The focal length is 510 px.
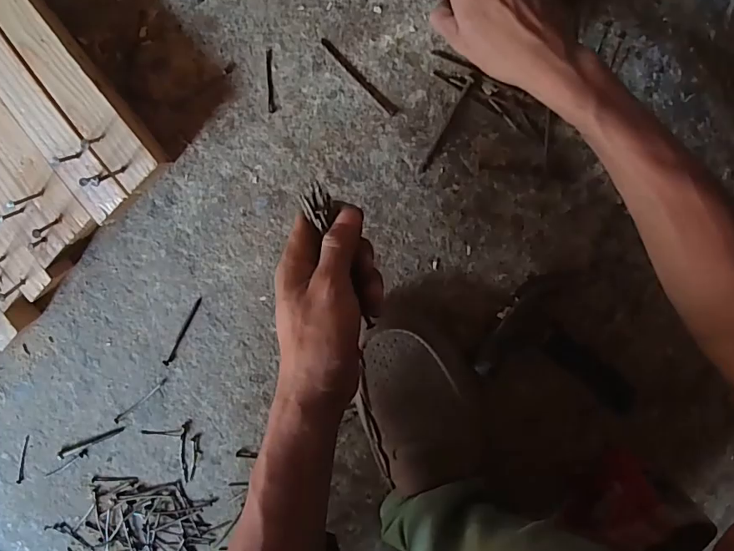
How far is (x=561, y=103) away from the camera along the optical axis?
311 millimetres

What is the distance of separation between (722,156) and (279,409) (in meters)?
0.502

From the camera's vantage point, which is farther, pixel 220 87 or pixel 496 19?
pixel 220 87

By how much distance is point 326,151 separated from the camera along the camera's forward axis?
16.39 inches

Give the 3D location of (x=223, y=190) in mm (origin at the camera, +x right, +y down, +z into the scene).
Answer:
(-120, -72, 418)

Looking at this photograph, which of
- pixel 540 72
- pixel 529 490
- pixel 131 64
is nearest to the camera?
pixel 540 72

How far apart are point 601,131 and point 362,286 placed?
0.619 ft

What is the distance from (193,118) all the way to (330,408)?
0.265 m

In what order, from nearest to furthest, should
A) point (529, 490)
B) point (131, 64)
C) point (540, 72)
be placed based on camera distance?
1. point (540, 72)
2. point (131, 64)
3. point (529, 490)

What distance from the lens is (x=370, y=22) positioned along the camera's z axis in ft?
1.278

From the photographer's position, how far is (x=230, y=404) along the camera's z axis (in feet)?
1.557

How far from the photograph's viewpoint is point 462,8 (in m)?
0.326

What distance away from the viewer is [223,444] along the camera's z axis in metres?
0.485

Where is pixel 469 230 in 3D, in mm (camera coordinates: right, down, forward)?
(89, -39, 441)

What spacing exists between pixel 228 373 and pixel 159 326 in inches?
3.09

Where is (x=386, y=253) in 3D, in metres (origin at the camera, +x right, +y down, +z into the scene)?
(0.017, -0.019, 0.445)

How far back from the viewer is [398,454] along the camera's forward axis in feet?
1.352

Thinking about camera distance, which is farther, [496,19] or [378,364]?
[378,364]

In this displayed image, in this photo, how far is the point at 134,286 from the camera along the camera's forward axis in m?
0.437

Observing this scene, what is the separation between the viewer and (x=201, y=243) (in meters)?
0.431

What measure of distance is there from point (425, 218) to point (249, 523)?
281mm

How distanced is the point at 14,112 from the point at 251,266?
0.254 metres
